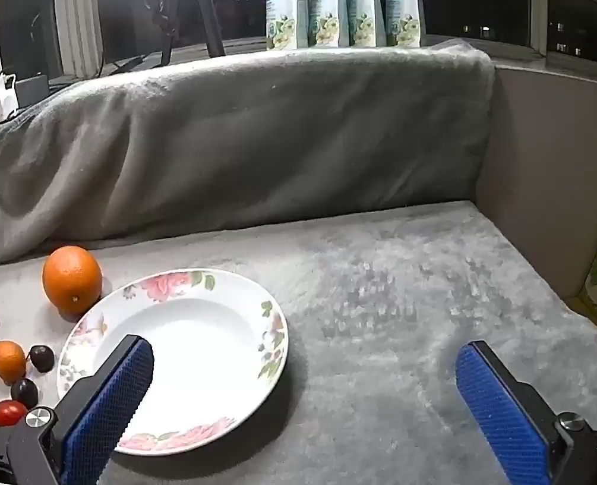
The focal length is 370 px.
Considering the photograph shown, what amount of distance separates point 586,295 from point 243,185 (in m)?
0.694

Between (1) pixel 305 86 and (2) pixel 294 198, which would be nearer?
(1) pixel 305 86

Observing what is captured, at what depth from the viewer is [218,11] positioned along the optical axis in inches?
38.86

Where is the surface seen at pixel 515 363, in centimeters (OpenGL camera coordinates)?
(16.0, -9.0, -22.5)

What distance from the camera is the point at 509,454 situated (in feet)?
0.229

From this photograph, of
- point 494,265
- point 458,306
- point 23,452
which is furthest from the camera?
point 494,265

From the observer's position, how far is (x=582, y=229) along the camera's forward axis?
512 mm

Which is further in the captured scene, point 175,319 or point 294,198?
point 294,198

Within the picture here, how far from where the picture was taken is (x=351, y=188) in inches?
16.73

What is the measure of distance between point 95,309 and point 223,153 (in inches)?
8.26

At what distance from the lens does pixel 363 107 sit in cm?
37.7

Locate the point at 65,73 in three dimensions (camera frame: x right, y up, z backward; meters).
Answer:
(-0.747, 0.534, -0.903)

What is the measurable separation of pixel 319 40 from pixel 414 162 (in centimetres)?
25.7

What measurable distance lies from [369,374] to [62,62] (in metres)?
1.215

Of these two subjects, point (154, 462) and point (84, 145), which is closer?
point (154, 462)

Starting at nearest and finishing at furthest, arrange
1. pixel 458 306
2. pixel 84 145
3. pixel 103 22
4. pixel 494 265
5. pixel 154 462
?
pixel 154 462 < pixel 458 306 < pixel 494 265 < pixel 84 145 < pixel 103 22

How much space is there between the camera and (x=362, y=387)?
0.761 ft

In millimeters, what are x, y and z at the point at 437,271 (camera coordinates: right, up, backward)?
(133, -28, -331)

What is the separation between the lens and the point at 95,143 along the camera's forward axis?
0.354 m

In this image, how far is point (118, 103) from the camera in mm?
342

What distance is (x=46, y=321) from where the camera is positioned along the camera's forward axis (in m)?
0.307

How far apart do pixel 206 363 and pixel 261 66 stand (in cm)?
28.9

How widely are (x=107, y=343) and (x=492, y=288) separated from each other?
340mm
